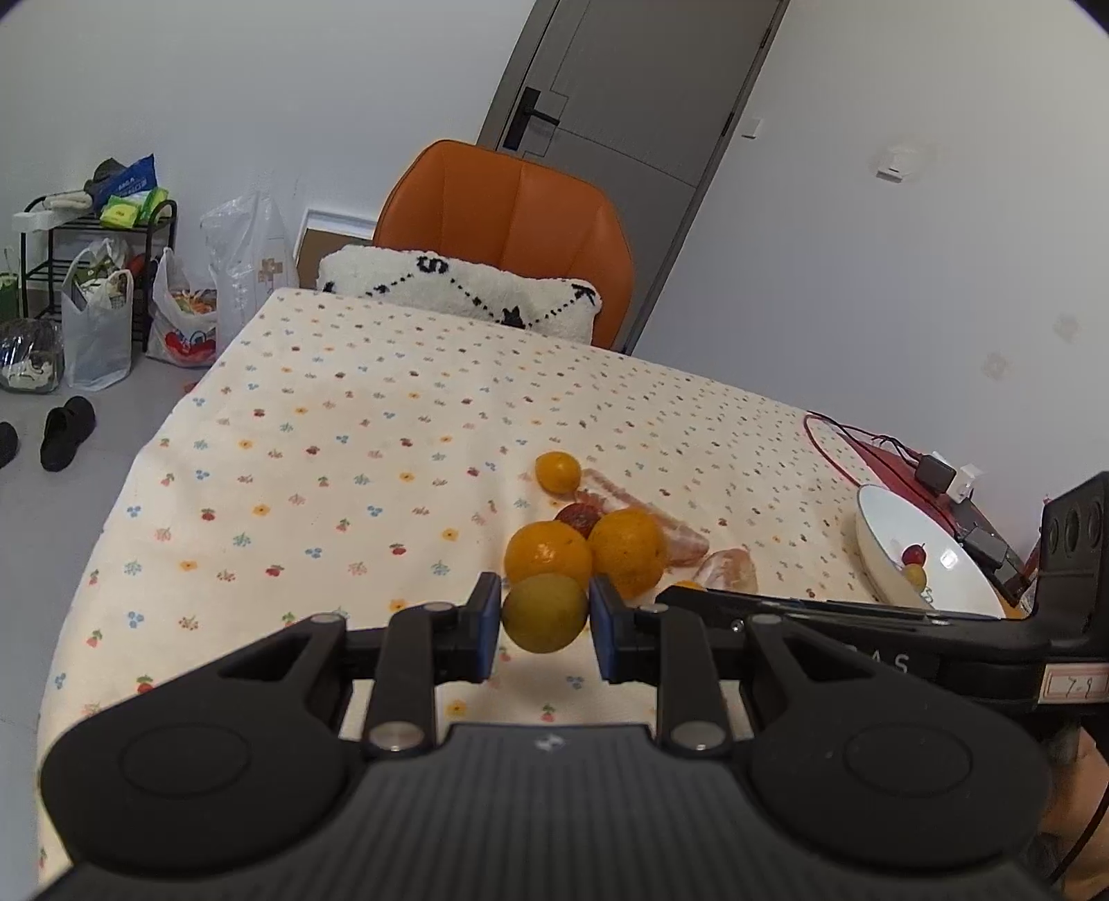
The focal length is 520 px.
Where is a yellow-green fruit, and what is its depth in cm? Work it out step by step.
Pixel: (545, 608)
Edge pixels: (544, 574), (544, 653)
Size in pixels = 653 - 574 = 79 px
Physical size ≈ 2.2 cm
Depth = focal length × physical size / size in pixels = 520 × 2.2 / 79 = 14.5 cm
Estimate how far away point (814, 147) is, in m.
1.243
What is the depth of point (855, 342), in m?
1.130
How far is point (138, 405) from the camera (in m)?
1.167
